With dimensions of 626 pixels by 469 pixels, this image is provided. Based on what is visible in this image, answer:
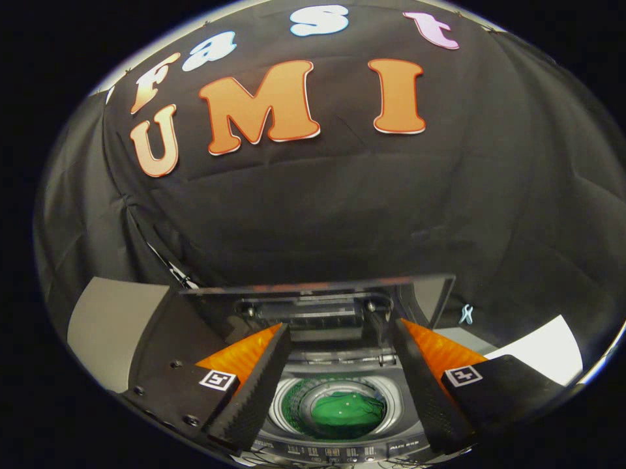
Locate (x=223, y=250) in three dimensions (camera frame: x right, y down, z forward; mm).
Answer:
(-407, 78, 912)

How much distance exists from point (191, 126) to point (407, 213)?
0.846 m

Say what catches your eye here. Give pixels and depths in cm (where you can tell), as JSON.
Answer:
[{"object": "crumpled green clothes", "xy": [347, 412]}, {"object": "upright dark lid", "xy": [317, 306], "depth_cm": 23.2}, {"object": "round white washing machine drum", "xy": [279, 406]}, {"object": "top-loading washing machine", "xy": [337, 364]}]

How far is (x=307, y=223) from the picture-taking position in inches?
29.52

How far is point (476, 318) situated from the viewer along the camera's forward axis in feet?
2.819

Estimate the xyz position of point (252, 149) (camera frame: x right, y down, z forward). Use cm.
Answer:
(-19.9, -30.9, 61.2)

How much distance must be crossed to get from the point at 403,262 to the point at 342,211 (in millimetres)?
352

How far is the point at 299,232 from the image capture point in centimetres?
77.9

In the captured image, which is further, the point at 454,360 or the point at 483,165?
the point at 483,165

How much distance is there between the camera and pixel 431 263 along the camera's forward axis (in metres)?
0.775

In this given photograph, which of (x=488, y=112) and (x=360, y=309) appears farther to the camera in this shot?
(x=488, y=112)

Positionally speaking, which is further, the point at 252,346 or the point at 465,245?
the point at 465,245

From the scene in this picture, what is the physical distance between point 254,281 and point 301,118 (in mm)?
853

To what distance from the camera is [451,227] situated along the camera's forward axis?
66.2 cm

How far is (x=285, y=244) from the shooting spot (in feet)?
2.709

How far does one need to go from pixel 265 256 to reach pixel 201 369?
830mm

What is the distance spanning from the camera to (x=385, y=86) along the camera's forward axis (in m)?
0.439

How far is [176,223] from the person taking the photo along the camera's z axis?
35.08 inches
